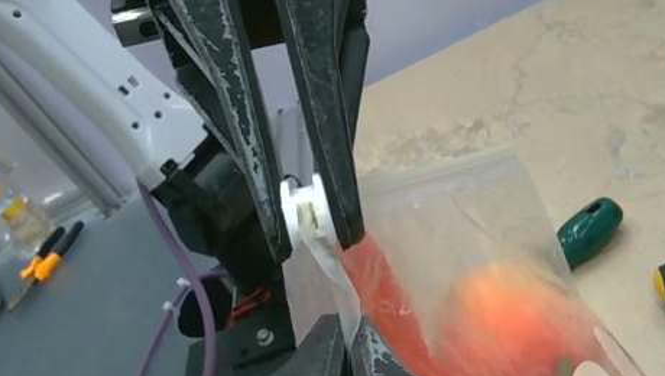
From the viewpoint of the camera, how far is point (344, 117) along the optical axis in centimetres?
13.4

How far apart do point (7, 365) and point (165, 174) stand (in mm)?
369

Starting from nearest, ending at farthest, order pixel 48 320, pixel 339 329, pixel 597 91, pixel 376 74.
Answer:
pixel 339 329, pixel 597 91, pixel 48 320, pixel 376 74

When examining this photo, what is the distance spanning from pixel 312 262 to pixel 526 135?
463 millimetres

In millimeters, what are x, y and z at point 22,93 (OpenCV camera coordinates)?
(-365, -112, 747)

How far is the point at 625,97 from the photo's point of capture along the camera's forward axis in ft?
1.735

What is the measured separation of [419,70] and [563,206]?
0.317m

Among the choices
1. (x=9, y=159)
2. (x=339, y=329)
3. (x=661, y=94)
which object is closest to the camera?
(x=339, y=329)

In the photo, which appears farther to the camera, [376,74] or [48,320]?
[376,74]

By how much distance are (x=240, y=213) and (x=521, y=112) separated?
11.03 inches

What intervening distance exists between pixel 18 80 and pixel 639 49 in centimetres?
67.7

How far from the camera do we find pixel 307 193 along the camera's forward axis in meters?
0.137

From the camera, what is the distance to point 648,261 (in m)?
0.402

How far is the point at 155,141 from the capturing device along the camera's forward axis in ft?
1.545

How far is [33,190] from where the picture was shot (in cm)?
88.5

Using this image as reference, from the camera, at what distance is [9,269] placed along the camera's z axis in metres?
0.860

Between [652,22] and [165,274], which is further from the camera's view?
[165,274]

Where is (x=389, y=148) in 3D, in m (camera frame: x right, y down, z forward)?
(0.060, -0.041, 0.651)

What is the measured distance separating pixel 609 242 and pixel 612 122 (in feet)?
0.440

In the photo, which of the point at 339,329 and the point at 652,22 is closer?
the point at 339,329

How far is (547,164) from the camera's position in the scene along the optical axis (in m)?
0.517

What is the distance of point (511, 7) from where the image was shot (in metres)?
0.750

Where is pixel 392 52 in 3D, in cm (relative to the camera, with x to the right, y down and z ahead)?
(7.5, -16.8, 77.5)
